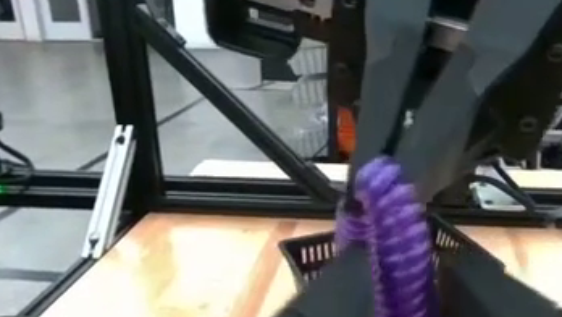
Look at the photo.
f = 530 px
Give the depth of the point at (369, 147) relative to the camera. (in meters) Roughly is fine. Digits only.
0.11
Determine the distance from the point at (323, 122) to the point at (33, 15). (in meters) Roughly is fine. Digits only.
3.19
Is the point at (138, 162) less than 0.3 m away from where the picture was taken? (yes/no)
No.
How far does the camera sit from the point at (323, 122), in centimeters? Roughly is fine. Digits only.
266
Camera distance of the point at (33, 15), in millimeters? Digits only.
4675
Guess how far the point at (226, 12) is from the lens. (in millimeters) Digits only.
201
